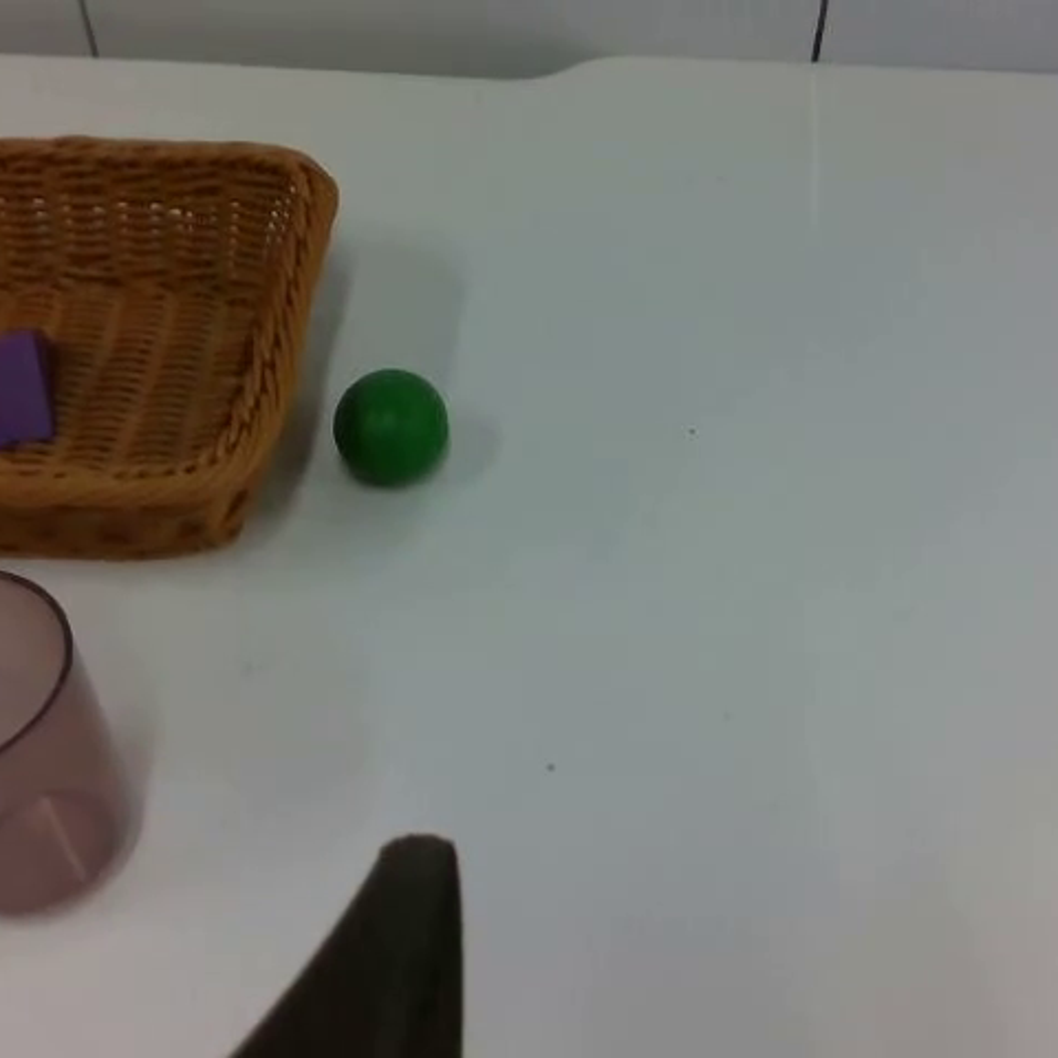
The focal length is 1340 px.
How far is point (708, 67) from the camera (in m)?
0.740
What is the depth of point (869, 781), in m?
0.442
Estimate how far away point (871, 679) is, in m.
0.468
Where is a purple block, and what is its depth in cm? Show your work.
Pixel: (7, 386)
Endpoints: (1, 335), (15, 446)
Size in the image = sqrt((15 - 1)**2 + (446 - 335)**2) = 112 px
Actual size ~ 4.3 cm
Depth = focal length * actual size / size in the image = 1340 * 4.3 / 112 = 51.4 cm
